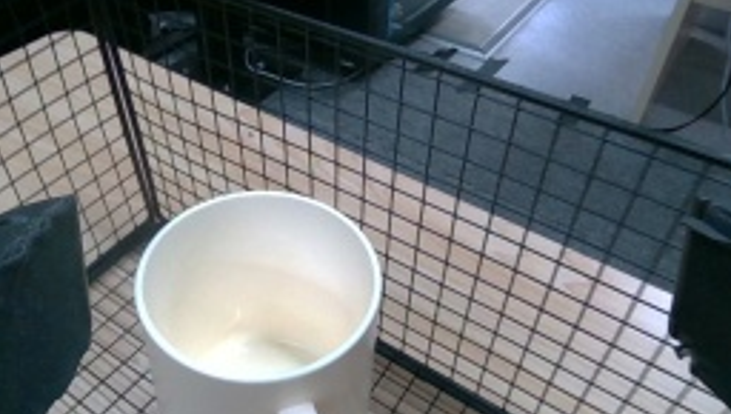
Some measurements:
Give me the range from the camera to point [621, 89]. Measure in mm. 1593mm
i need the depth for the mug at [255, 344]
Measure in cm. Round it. 27cm
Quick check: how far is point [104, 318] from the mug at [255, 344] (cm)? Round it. 9cm
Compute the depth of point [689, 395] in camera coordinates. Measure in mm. 293mm
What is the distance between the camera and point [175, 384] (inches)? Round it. 7in
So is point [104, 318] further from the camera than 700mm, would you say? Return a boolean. false
